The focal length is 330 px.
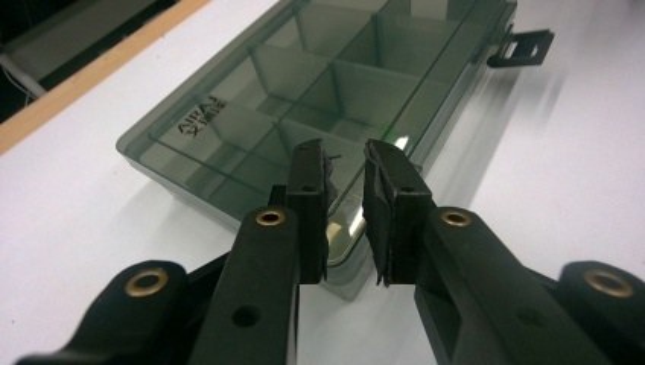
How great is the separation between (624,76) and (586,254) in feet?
0.39

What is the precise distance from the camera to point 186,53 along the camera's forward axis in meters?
0.30

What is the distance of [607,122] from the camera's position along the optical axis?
16.8 centimetres

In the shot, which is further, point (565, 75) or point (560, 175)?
point (565, 75)

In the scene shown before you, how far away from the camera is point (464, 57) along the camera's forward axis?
6.14 inches

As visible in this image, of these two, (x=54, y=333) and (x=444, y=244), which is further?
(x=54, y=333)

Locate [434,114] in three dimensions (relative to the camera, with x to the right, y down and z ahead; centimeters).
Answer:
(4.7, -2.9, 13.9)

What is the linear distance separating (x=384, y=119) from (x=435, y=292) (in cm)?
12.7

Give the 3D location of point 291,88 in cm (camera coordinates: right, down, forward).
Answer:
(-2.1, -6.2, 21.8)

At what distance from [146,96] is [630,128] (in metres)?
0.32

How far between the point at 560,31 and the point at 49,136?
387 millimetres

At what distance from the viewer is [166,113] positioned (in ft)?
0.59

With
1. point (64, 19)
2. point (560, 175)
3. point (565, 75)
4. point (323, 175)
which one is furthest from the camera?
point (64, 19)

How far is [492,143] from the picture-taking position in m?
0.17

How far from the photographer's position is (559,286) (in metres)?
0.06

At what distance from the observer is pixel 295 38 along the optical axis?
243 millimetres

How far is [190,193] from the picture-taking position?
0.482ft

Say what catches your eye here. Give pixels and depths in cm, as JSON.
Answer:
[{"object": "box", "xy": [305, 98], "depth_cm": 16.9}]
